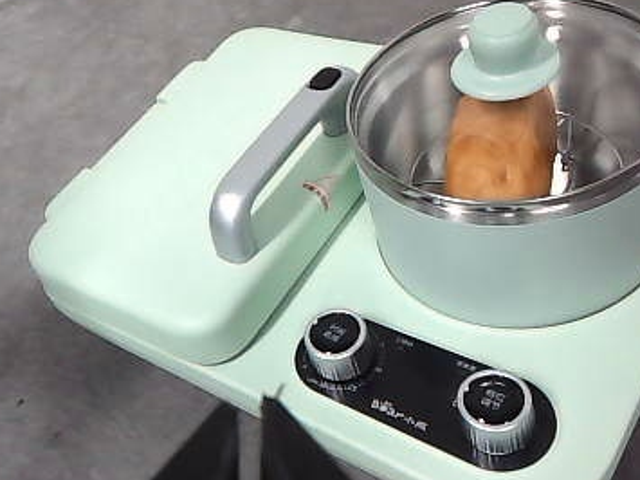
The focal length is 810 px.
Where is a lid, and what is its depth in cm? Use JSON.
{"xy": [125, 258], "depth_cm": 47.8}
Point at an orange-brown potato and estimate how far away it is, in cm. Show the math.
Location: (502, 145)
Endpoints: (449, 144), (554, 144)
Size in pixels = 554 - 449 = 105 px
True size ≈ 5.0 cm
Depth = focal length × true size / size in pixels = 810 × 5.0 / 105 = 38.6 cm
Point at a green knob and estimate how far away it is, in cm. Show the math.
Location: (509, 60)
Endpoints: (491, 99), (531, 10)
Size in pixels = √((531 - 491)² + (99 - 10)²) = 98 px
True size ≈ 4.2 cm
Depth = focal length × true size / size in pixels = 810 × 4.2 / 98 = 34.7 cm
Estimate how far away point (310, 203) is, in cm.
47.0
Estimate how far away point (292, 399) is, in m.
0.419
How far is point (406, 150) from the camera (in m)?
0.446
